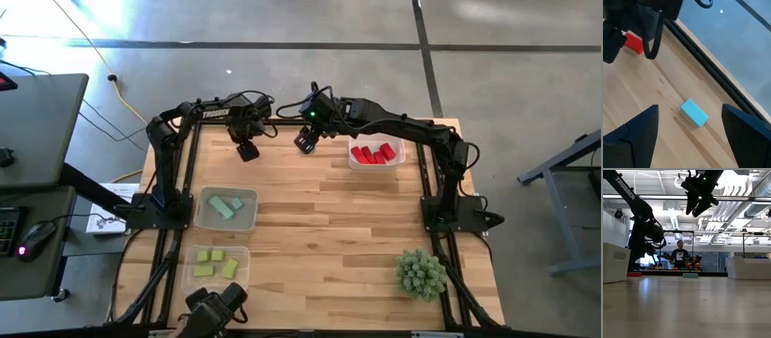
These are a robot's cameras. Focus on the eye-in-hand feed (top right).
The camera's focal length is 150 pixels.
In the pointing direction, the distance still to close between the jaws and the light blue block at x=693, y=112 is 20cm.
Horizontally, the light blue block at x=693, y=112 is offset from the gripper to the right.
